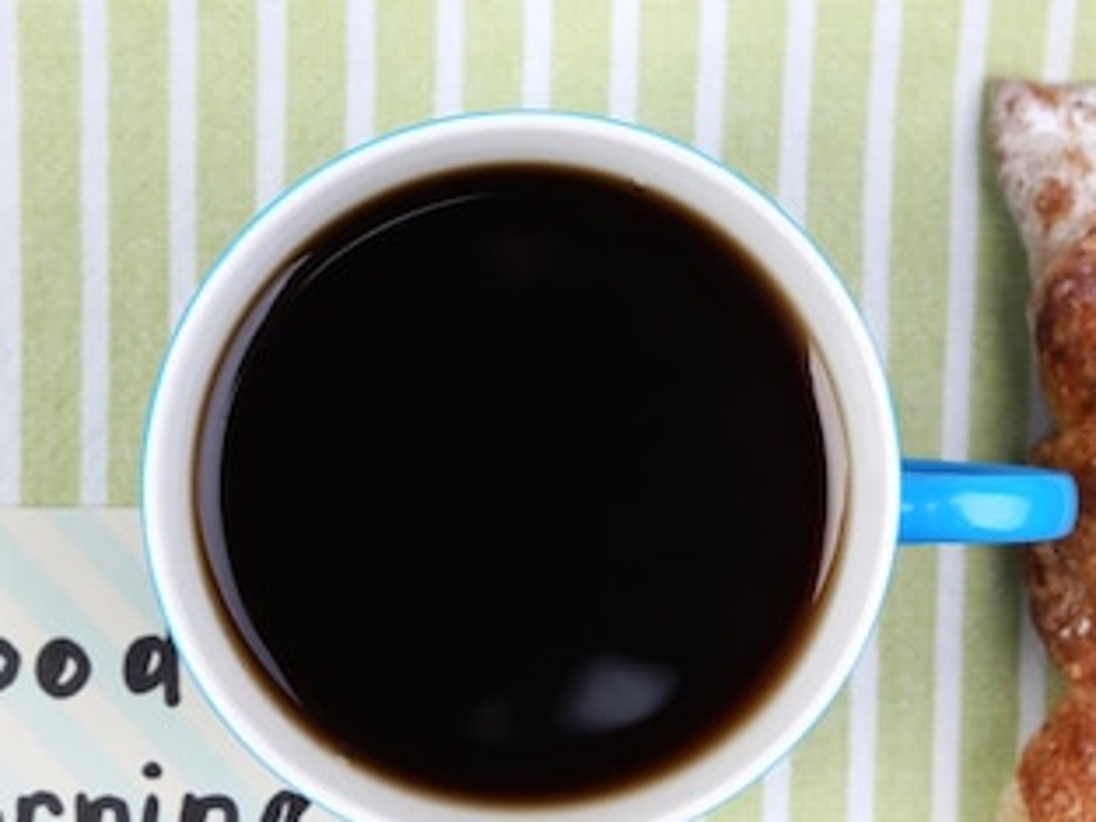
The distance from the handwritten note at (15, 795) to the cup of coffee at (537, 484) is 0.082 metres.
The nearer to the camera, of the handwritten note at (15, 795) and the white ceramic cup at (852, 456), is the white ceramic cup.
